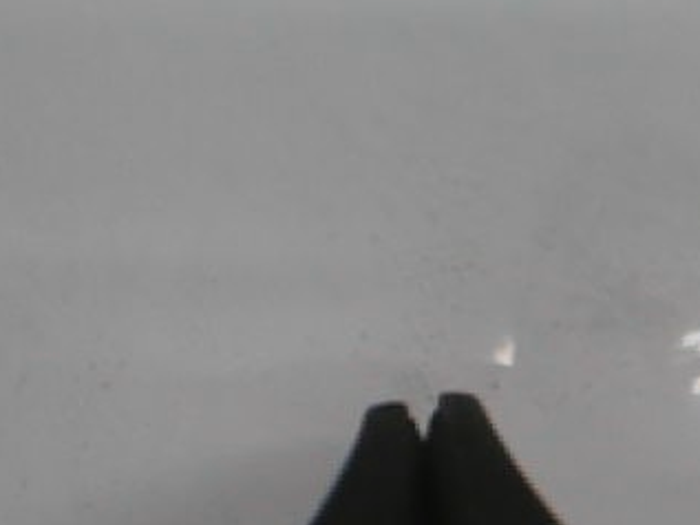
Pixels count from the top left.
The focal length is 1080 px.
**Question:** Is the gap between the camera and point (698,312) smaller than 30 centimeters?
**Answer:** yes

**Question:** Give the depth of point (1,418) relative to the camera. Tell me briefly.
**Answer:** The depth of point (1,418) is 16.1 centimeters.

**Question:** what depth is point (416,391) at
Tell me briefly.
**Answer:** The distance between the lens and point (416,391) is 14.8 centimeters.

